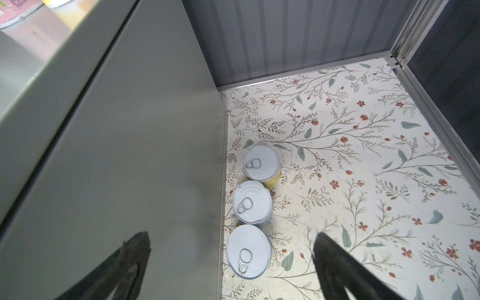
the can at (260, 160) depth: 13.8 inches
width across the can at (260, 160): 3.2 inches
